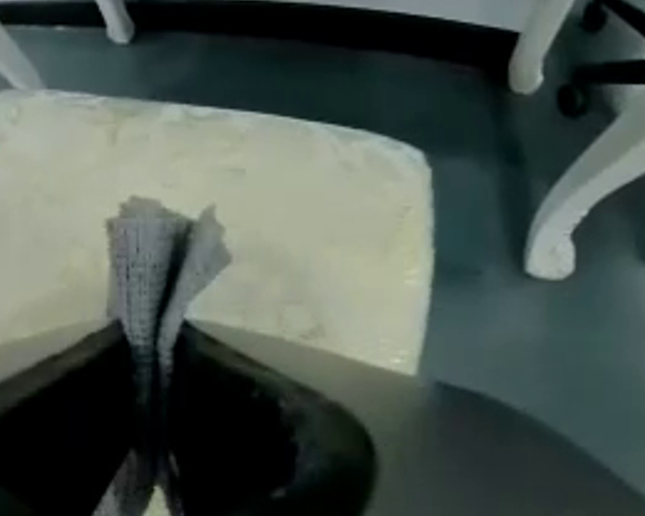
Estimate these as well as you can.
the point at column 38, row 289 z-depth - 162 mm
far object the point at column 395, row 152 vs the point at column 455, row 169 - the point at column 455, row 169
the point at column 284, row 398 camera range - 80 mm
